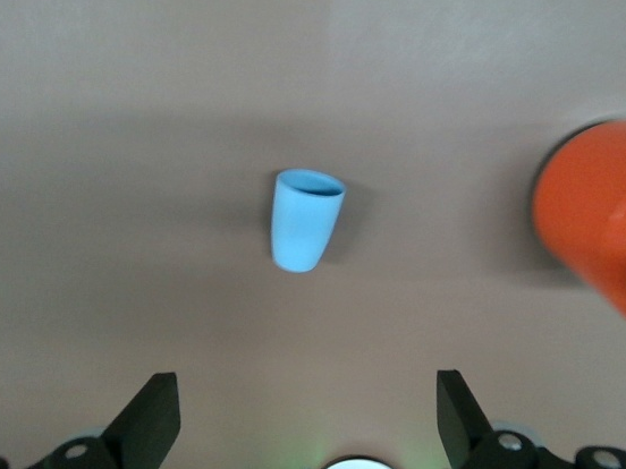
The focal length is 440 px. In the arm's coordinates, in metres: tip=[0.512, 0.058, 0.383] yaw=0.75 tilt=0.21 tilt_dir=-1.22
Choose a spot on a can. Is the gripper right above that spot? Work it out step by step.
Can: at (607, 227)
Going straight down, the gripper lands at: (351, 170)
Error right in the picture ≈ 0.227 m
Error up in the picture ≈ -0.016 m
Picture right, in the arm's axes = (cos(yaw), sin(yaw)) = (cos(0.75), sin(0.75)) = (0.732, 0.682)
Picture up, in the arm's axes = (-sin(yaw), cos(yaw)) = (-0.682, 0.732)
Move = error right × picture right + error up × picture up = 0.227 × (0.732, 0.682) + (-0.016) × (-0.682, 0.732) = (0.177, 0.143) m
New position = tip + move = (0.512, 0.058) + (0.177, 0.143) = (0.689, 0.201) m
Length of the move = √(0.177² + 0.143²) = 0.228 m
Lined up (within 0.02 m)? 0.228 ≥ 0.02, so no
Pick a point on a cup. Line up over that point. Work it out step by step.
Cup: at (305, 220)
Going straight down, the gripper lands at: (351, 170)
Error right in the picture ≈ -0.049 m
Error up in the picture ≈ -0.045 m
Picture right, in the arm's axes = (cos(yaw), sin(yaw)) = (cos(0.75), sin(0.75)) = (0.732, 0.682)
Picture up, in the arm's axes = (-sin(yaw), cos(yaw)) = (-0.682, 0.732)
Move = error right × picture right + error up × picture up = -0.049 × (0.732, 0.682) + (-0.045) × (-0.682, 0.732) = (-0.005, -0.066) m
New position = tip + move = (0.512, 0.058) + (-0.005, -0.066) = (0.507, -0.008) m
Length of the move = √((-0.005)² + (-0.066)²) = 0.066 m
Lined up before the move (within 0.02 m)? 0.066 ≥ 0.02, so no
